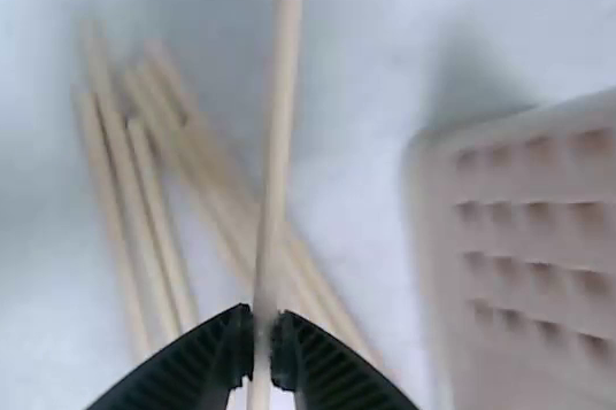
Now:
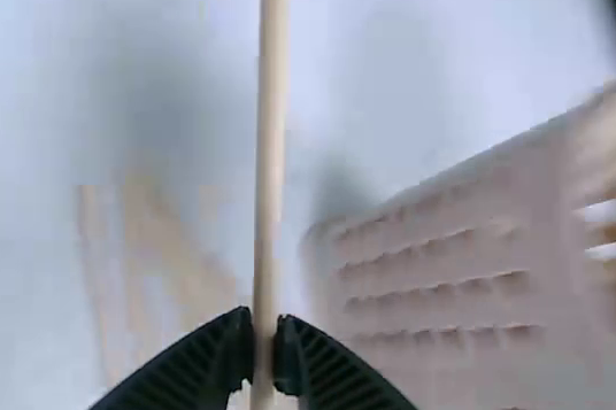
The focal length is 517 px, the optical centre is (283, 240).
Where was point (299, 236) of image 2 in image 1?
[404, 143]
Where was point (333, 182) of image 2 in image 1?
[462, 59]
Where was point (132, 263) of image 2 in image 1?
[168, 184]
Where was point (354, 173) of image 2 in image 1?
[495, 45]
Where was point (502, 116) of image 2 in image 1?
out of view
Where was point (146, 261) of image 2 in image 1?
[187, 181]
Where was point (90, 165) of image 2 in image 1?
[103, 41]
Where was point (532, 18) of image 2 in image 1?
out of view
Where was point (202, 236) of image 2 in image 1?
[265, 144]
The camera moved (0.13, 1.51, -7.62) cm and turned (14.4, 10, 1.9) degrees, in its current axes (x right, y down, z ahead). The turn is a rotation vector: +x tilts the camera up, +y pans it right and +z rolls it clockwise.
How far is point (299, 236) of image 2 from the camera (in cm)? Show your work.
Same point in image 1: (404, 143)
Lens distortion: small
Corrected for the turn = (404, 143) rotated by (-14.4, -10, -1.9) degrees = (309, 273)
Disparity in y = 273 − 236 = 37 px
Pixels from centre = 273 − 240 = 33 px
Depth = (focal length × move down − pixels from centre × move ahead) ÷ disparity = (517 × 1.51 − 33 × (-7.62)) ÷ 37 = (780.67 − (-251.46)) ÷ 37 = 1032.13 ÷ 37 = 27.9 cm
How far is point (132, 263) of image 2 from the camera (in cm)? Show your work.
Same point in image 1: (168, 184)
Lens distortion: small
Corrected for the turn = (168, 184) rotated by (-14.4, -10, -1.9) degrees = (67, 321)
Disparity in x = 67 − 132 = -65 px
Pixels from centre = 67 − 283 = -216 px
Depth = (focal length × move right − pixels from centre × move ahead) ÷ disparity = (517 × 0.13 − (-216) × (-7.62)) ÷ (-65) = (67.21 − 1645.92) ÷ (-65) = -1578.71 ÷ (-65) = 24.3 cm
